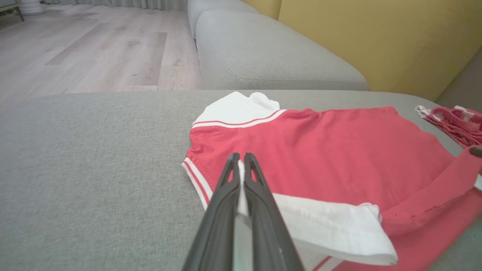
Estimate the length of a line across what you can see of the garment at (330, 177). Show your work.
Actual span ≈ 30.1 cm
Edges: (207, 106), (418, 228)
Span in the image = √((418 - 207)² + (228 - 106)²) = 244 px
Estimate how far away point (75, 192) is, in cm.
17.6
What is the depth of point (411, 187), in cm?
22.4
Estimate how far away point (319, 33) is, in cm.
96.6
